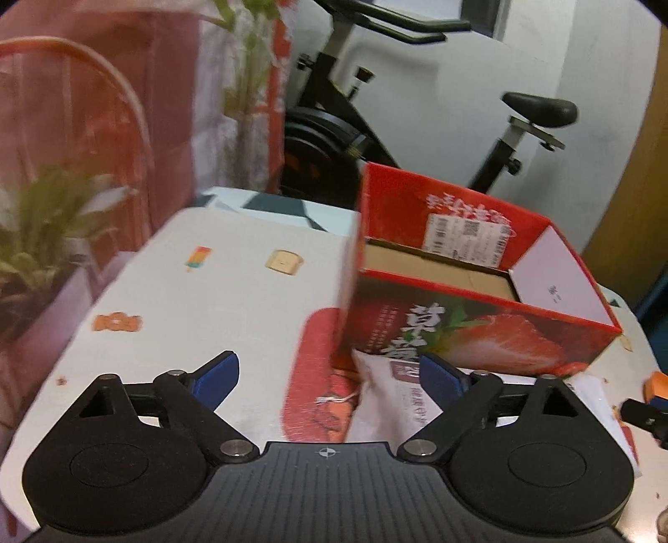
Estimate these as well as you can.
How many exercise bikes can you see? One
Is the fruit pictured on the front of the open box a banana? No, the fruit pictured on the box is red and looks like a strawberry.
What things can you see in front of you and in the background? A red open box, a white packet, a table with a printed cover, an exercise bike, a curtain with plant pictures
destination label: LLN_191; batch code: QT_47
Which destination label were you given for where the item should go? LLN_191
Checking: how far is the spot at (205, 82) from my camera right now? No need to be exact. 38 cm
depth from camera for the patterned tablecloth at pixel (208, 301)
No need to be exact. 34 cm
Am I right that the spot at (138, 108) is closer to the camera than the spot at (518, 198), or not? yes
